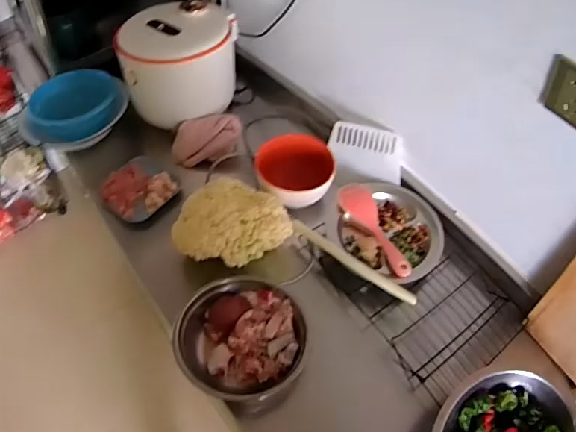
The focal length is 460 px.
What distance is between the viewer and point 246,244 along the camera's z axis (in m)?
0.713

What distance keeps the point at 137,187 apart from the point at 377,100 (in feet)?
1.658

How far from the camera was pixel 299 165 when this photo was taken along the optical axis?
85.6cm

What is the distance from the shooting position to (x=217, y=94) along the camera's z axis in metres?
0.941

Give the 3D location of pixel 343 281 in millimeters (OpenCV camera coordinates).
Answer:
(100, 115, 806)

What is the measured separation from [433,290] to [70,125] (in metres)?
0.819

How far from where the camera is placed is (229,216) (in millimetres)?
723

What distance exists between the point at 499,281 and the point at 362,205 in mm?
303

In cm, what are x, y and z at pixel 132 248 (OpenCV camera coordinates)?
(-29.9, 6.4, 85.6)

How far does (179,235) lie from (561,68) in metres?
0.640

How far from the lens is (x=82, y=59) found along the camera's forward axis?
96.6 cm

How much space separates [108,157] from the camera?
1006mm

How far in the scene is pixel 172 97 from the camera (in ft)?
2.916

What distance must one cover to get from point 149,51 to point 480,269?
30.35 inches

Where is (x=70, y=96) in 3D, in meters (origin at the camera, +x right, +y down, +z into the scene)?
(-0.493, -0.276, 0.945)

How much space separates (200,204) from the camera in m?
0.755

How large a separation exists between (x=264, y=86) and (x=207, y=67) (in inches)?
10.34

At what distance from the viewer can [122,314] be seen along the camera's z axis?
156.0 centimetres
